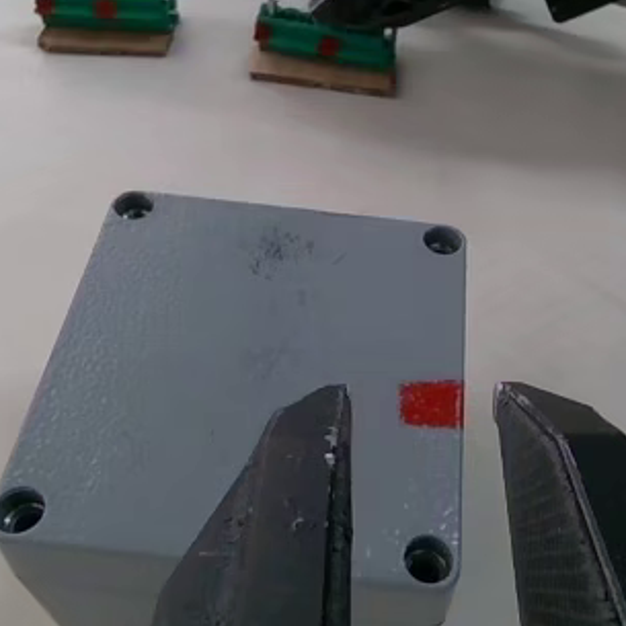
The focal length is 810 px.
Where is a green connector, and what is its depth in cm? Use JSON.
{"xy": [286, 29], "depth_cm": 26.6}
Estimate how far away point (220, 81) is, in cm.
26.9
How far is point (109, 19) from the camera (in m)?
0.270
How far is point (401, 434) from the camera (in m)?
0.131
